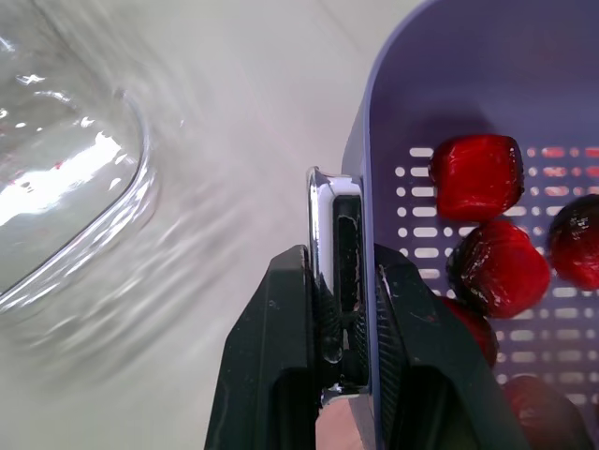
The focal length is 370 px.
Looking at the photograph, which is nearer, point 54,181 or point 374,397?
point 374,397

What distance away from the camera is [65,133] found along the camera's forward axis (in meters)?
0.240

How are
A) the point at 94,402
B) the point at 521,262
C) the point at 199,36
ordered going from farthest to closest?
the point at 199,36 → the point at 94,402 → the point at 521,262

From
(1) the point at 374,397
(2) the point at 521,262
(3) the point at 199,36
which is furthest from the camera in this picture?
(3) the point at 199,36

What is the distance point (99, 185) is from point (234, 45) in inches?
5.48

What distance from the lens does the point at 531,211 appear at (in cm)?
13.1

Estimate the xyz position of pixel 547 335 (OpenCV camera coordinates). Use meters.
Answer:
(0.085, 0.038, 0.125)

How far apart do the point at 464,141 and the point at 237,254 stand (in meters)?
0.163

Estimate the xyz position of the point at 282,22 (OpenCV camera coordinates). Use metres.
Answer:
(-0.014, -0.156, 0.284)

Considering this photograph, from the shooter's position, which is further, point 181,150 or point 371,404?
point 181,150

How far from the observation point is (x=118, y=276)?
227 millimetres

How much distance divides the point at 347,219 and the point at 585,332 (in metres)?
0.111

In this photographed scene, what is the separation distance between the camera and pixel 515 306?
11.2 centimetres

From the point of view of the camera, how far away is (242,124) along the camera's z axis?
0.260 metres

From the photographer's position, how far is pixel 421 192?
0.129 meters

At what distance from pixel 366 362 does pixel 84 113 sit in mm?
255

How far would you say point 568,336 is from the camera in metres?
0.125

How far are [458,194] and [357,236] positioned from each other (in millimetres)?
59

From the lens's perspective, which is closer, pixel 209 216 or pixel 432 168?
pixel 432 168

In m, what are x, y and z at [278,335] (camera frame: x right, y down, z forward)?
(-0.004, 0.019, 0.062)

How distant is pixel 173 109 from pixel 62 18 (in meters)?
0.102

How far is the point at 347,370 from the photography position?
0.238 ft

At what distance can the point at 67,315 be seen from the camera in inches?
8.61
